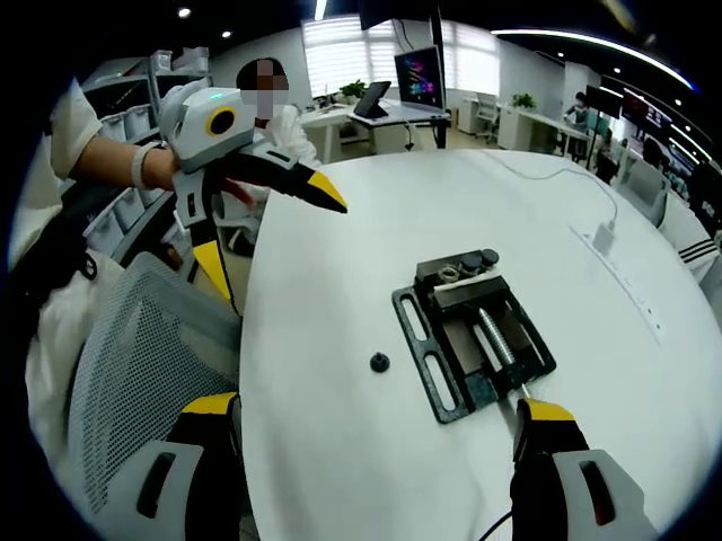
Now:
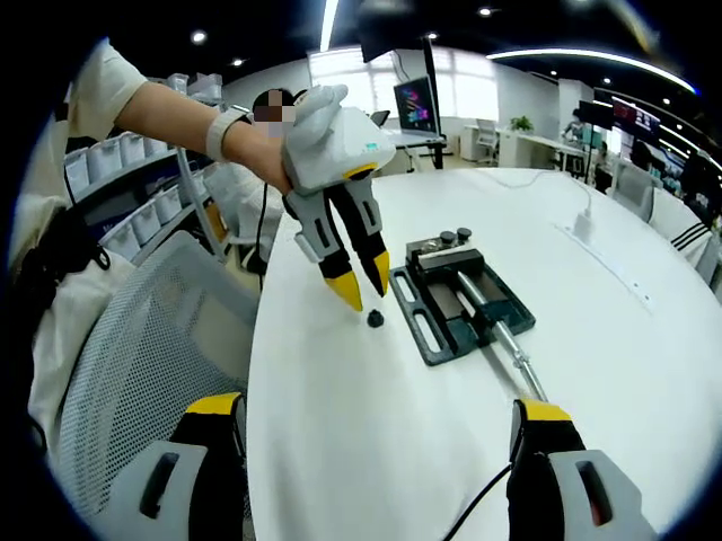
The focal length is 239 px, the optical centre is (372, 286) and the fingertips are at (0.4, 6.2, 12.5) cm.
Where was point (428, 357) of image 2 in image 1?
[440, 416]
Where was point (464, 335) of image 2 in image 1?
[483, 395]
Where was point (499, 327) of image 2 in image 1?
[521, 385]
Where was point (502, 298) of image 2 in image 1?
[525, 342]
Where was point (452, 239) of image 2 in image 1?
[476, 267]
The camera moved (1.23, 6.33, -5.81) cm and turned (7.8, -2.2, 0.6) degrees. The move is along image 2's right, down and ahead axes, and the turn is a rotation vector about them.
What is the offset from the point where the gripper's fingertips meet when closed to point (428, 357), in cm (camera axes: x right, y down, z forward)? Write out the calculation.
Same point in image 1: (440, 416)
Lens distortion: too large to triangulate
Estimated depth ≈ 21.2 cm
Right of the camera ≈ 5.2 cm
Down from the camera ≈ 6.6 cm
Offset = (right, down, depth) - fingertips = (5.2, 6.6, 21.2) - (0.4, 6.2, 12.5) = (4.8, 0.4, 8.7) cm
Between the fingers? no
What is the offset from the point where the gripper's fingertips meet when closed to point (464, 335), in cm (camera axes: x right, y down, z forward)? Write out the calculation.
Same point in image 1: (483, 395)
Lens distortion: too large to triangulate
Estimated depth ≈ 20.6 cm
Right of the camera ≈ 8.5 cm
Down from the camera ≈ 4.5 cm
Offset = (right, down, depth) - fingertips = (8.5, 4.5, 20.6) - (0.4, 6.2, 12.5) = (8.1, -1.7, 8.1) cm
Between the fingers? no
